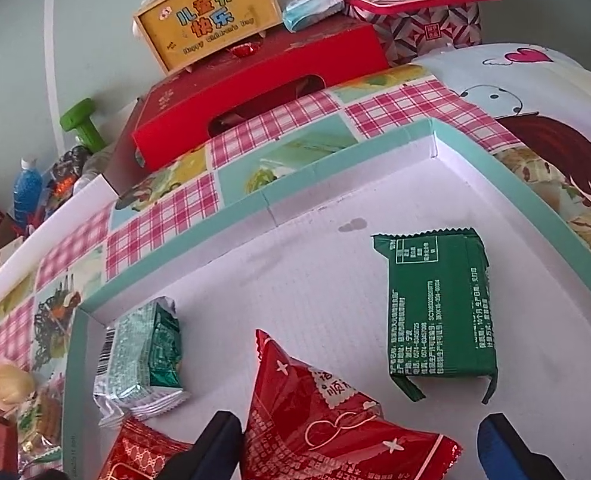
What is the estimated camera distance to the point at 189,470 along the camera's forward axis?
2.86 inches

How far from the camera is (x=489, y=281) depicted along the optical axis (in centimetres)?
15.8

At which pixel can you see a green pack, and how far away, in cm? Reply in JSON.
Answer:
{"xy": [440, 307], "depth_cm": 13.1}

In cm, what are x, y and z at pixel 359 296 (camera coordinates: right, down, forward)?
(3.3, 2.9, 18.2)

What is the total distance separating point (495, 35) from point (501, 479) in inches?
34.74

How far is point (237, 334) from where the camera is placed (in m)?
0.199

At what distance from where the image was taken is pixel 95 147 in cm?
61.1

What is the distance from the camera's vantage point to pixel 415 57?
0.495 metres

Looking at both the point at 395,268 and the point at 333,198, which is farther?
the point at 333,198

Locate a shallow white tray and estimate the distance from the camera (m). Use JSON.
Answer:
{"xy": [569, 324], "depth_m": 0.126}

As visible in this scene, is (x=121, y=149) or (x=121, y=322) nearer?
(x=121, y=322)

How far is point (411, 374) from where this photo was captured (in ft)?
0.388

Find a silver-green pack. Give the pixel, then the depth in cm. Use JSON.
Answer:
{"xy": [141, 362], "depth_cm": 17.9}

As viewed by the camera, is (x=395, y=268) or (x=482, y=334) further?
(x=395, y=268)

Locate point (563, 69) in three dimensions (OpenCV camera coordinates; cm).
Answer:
(25.0, -19.1, 26.8)

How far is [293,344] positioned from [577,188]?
0.625 feet

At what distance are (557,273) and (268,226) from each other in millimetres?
176

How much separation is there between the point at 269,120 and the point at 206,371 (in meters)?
0.243

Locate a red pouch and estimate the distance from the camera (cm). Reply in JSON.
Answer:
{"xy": [343, 468], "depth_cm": 8.4}

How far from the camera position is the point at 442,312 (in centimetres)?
12.9

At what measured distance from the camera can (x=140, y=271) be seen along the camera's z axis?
245mm
